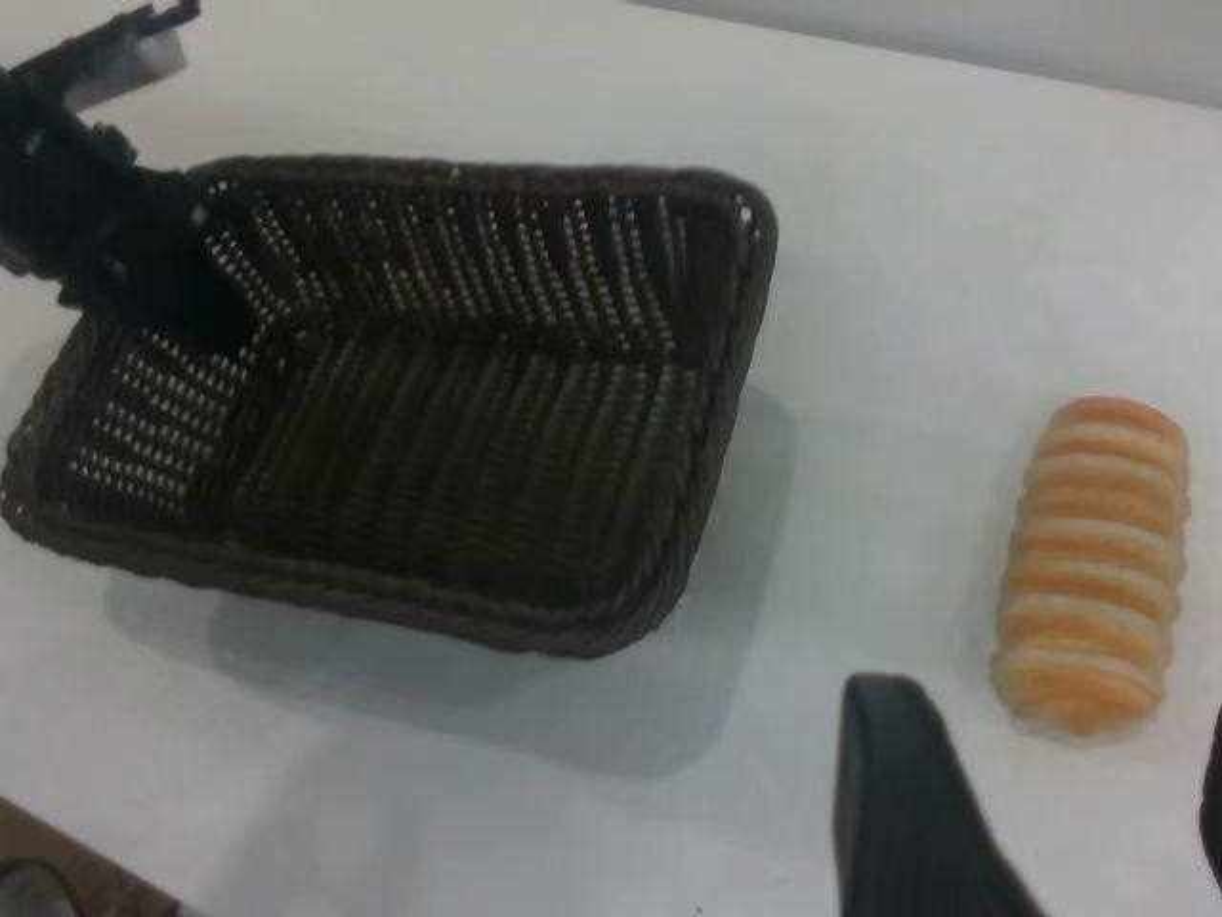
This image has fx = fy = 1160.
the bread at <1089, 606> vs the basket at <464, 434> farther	The basket.
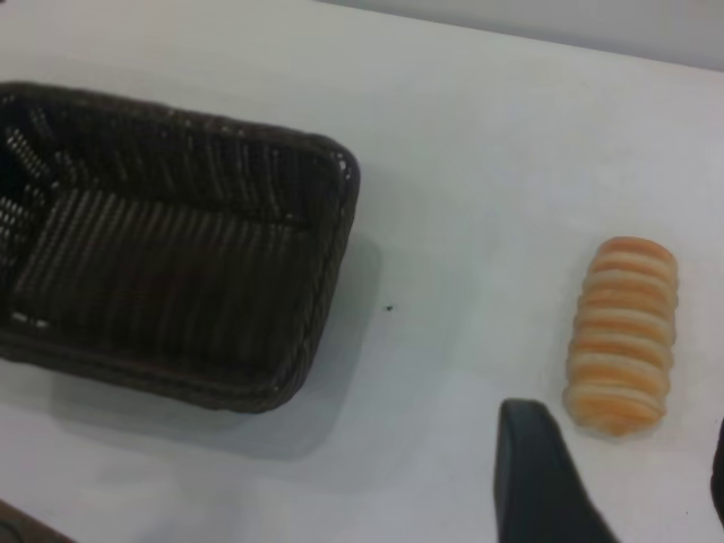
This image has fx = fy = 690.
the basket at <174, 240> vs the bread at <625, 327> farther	The basket.
